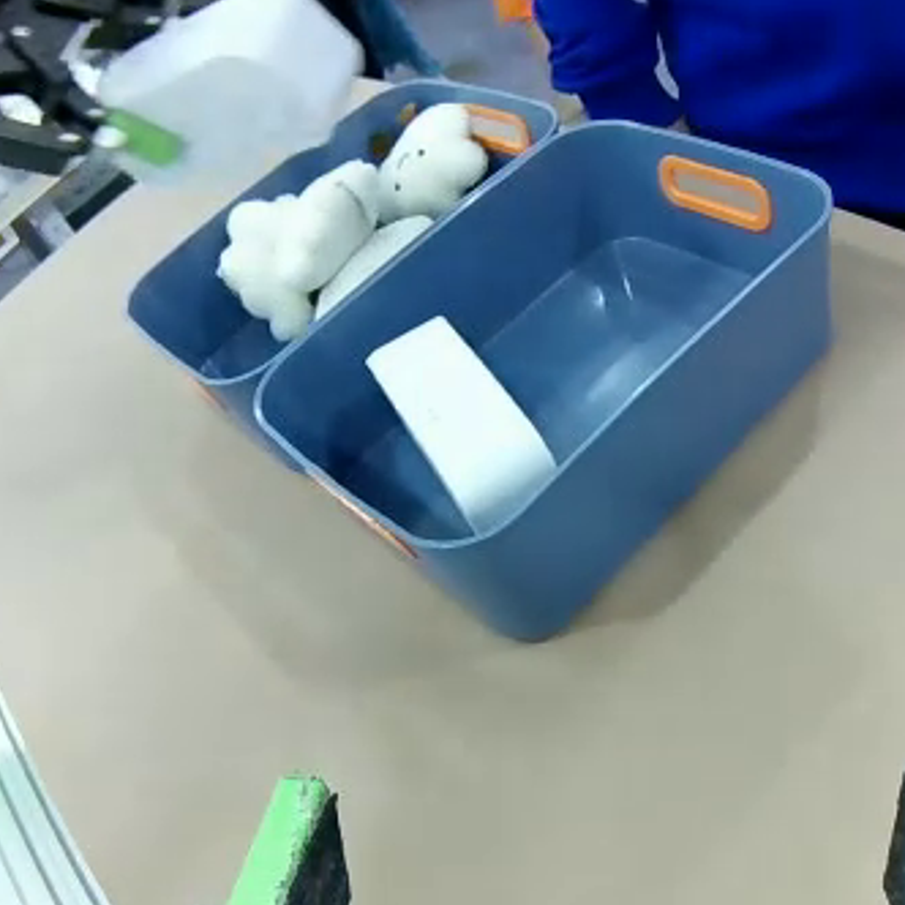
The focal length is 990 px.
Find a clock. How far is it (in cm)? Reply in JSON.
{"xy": [464, 423], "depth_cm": 45.8}
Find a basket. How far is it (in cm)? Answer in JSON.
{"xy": [636, 445], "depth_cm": 43.7}
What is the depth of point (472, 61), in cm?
284.7
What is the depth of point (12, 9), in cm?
35.3
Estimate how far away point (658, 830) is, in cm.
40.9
